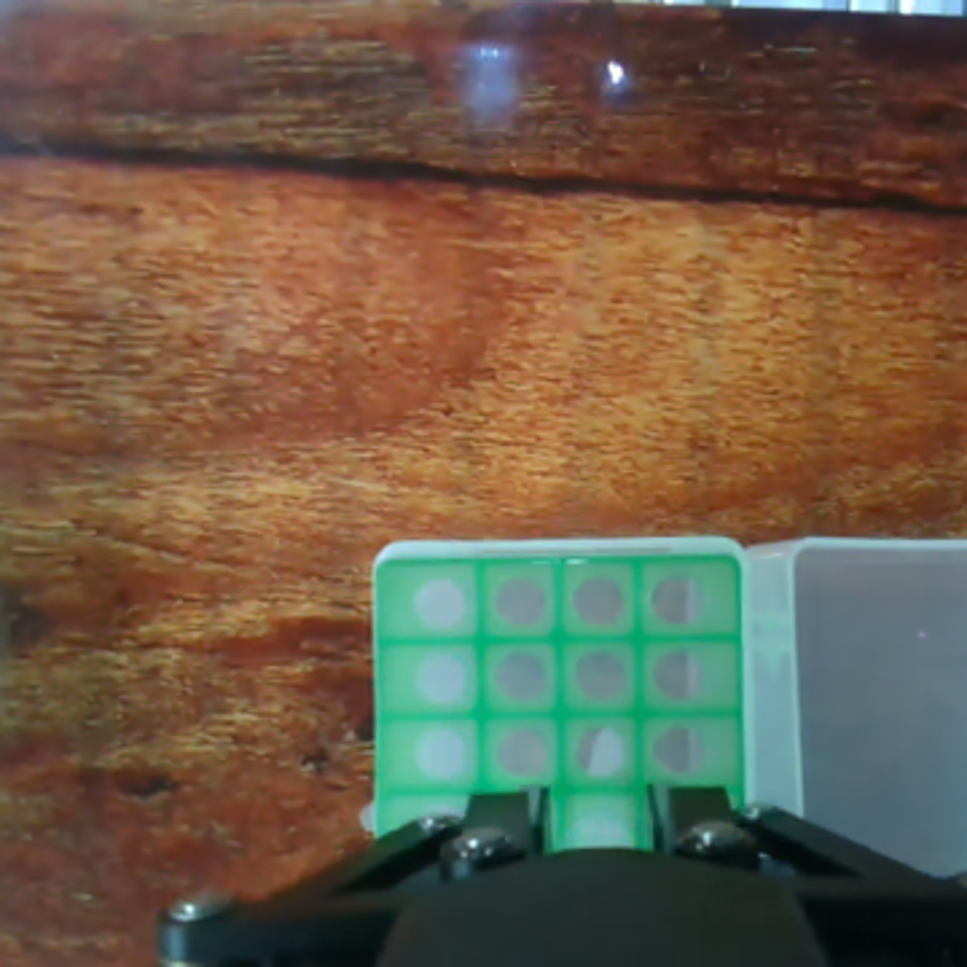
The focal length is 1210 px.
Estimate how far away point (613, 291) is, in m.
0.411
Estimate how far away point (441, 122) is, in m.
0.413
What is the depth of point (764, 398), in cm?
40.9
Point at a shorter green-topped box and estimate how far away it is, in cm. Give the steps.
Position in the image: (554, 643)
Endpoints: (377, 693), (742, 693)
Span in the image = 742 − 377 = 365 px
Actual span ≈ 8.1 cm
Depth = focal length × actual span / span in the image = 1210 × 8.1 / 365 = 26.9 cm
